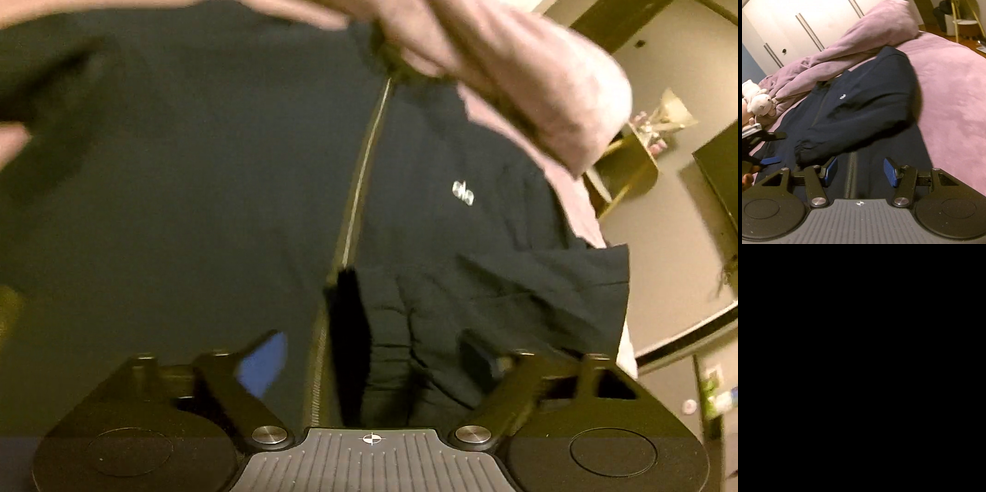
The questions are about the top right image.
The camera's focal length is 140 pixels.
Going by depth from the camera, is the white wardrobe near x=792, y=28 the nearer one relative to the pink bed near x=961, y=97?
no
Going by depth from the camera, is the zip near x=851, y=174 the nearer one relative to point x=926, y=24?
yes
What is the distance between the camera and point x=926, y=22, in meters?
2.383
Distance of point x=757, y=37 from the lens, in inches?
62.9
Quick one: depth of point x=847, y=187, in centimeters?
20.9
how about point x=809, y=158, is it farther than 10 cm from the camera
yes
